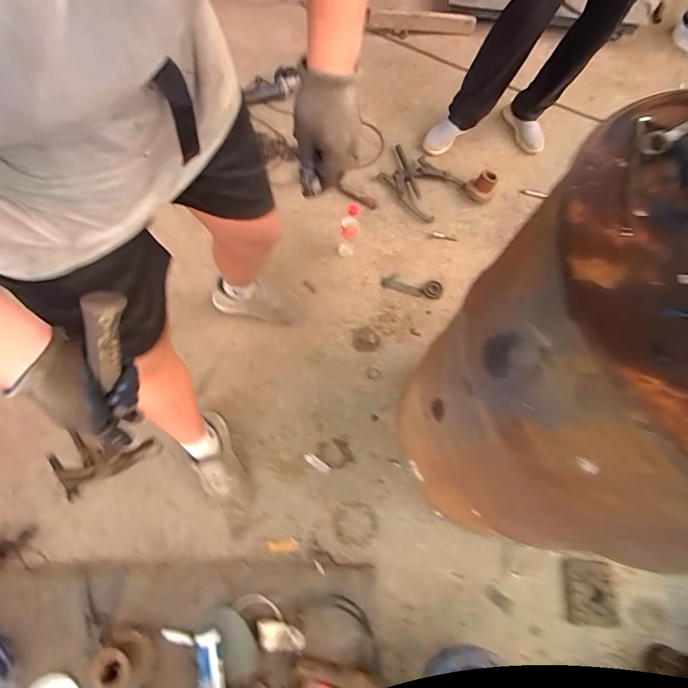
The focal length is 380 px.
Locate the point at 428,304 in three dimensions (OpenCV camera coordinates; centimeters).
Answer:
(30.3, -14.3, 137.3)

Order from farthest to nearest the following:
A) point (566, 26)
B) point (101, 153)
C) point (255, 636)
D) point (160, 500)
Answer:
point (566, 26) > point (160, 500) > point (255, 636) > point (101, 153)

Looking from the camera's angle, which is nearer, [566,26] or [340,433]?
[340,433]

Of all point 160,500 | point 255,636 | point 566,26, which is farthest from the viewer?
point 566,26

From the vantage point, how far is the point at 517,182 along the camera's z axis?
5.316ft

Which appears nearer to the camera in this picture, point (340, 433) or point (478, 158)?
point (340, 433)

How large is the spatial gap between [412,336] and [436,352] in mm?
539

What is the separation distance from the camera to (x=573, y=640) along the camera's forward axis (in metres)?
1.01

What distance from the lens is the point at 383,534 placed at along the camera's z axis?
3.591 ft

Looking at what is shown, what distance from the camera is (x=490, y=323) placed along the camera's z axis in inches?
21.95

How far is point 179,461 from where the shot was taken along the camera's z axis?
3.712 ft

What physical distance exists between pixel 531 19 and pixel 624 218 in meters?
1.29

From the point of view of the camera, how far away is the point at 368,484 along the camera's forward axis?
114.1 centimetres

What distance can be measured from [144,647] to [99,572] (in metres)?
0.23

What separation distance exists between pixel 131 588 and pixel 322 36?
1.26 metres

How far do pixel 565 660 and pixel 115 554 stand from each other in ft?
4.03

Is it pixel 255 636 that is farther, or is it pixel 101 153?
pixel 255 636

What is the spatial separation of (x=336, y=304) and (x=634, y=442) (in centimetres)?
108.3

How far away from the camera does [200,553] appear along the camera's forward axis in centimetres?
105.4

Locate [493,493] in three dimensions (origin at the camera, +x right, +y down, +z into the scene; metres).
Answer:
(0.268, 0.267, 0.685)

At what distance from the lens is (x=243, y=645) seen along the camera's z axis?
3.158 feet

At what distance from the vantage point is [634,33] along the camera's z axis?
2002 millimetres

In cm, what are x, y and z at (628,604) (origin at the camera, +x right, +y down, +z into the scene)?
(78.0, 71.4, 104.8)
